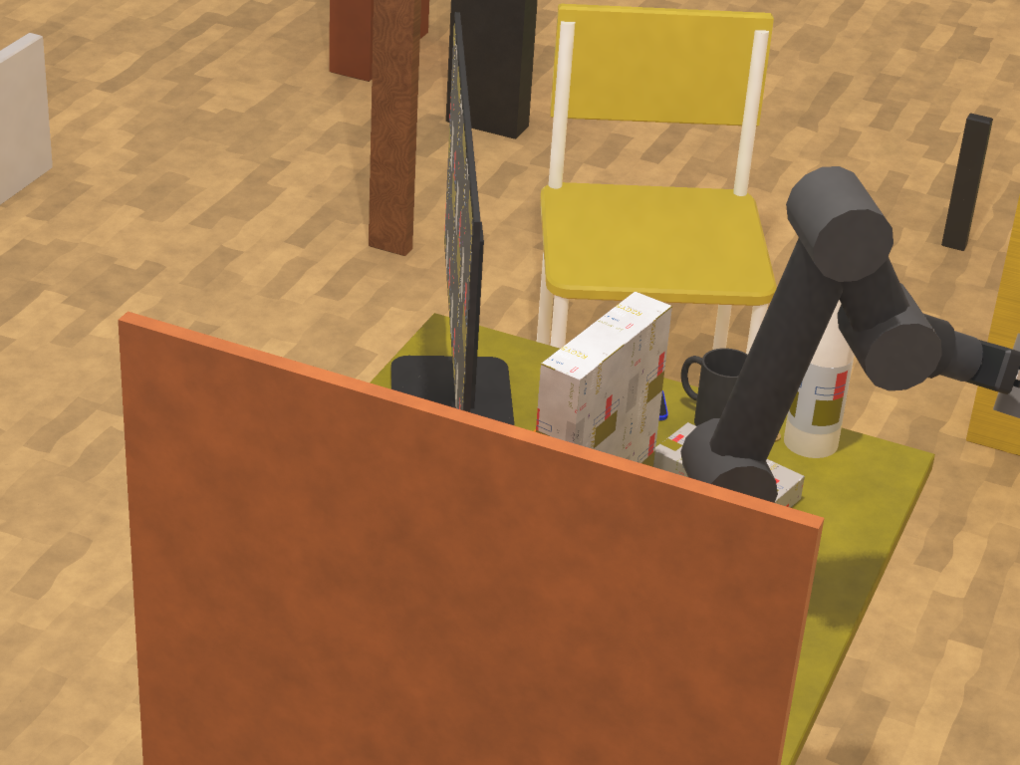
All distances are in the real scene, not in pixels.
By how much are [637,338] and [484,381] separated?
44.4 centimetres

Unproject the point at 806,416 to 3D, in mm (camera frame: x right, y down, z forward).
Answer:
(406, 47, 2836)

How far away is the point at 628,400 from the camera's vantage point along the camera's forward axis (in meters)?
2.613

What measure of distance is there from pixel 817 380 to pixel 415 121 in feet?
6.805

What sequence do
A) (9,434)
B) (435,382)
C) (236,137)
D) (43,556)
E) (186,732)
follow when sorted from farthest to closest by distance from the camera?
(236,137), (9,434), (43,556), (435,382), (186,732)

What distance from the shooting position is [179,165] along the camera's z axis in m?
5.164

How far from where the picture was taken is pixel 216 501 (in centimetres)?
233.6

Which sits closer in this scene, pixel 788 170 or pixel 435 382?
pixel 435 382

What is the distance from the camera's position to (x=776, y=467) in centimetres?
277.7

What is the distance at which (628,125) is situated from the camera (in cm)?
549.7

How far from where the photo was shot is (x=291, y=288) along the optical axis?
470.7 cm

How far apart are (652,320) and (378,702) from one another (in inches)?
23.31

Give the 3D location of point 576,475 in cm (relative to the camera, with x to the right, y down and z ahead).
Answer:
(6.7, 9.5, 210.5)

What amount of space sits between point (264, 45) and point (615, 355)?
11.400 feet

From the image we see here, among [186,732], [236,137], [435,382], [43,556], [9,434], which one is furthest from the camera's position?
[236,137]

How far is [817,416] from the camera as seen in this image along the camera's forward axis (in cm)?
283.0

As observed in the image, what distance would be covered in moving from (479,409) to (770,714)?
0.865 m

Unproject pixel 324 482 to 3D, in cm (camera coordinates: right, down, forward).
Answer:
(-20.2, 10.9, 225.4)

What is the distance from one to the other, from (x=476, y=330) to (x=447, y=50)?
311.7 centimetres

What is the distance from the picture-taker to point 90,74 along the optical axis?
5.568m

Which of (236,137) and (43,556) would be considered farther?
(236,137)

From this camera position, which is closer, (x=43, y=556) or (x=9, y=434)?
(x=43, y=556)

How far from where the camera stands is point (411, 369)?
2.979 meters
